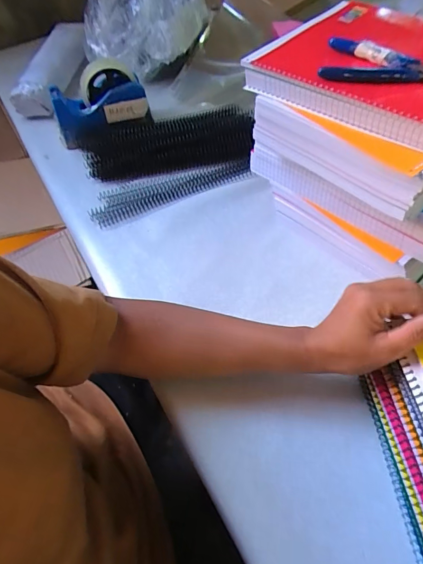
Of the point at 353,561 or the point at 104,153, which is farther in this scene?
the point at 104,153

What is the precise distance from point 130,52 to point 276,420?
621mm

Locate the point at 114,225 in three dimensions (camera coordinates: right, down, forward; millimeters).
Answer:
(-140, -82, 547)

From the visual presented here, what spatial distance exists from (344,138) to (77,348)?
31.4cm

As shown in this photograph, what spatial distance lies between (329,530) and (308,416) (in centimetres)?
9.7

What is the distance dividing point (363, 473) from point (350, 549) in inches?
2.49

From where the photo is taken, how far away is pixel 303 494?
0.347 metres

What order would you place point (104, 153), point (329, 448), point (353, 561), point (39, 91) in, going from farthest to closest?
point (39, 91) → point (104, 153) → point (329, 448) → point (353, 561)

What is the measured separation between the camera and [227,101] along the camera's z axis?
695 millimetres

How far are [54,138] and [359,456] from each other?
671mm

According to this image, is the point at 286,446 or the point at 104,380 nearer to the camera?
the point at 286,446

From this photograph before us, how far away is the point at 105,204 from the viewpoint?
0.571 m

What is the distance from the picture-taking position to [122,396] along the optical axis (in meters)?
0.542

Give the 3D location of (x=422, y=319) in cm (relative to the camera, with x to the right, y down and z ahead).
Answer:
(16.7, 3.0, 30.1)

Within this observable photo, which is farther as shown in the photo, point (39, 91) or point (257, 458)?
point (39, 91)

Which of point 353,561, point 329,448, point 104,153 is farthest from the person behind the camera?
point 104,153

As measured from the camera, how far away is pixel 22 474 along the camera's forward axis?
0.259m

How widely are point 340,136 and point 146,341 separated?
0.271 m

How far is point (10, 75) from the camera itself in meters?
0.822

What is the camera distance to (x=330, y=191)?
44.6 centimetres

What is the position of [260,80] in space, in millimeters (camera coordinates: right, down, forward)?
(52, -215, 406)

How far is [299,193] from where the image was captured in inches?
19.00

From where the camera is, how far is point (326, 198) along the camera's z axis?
1.493ft
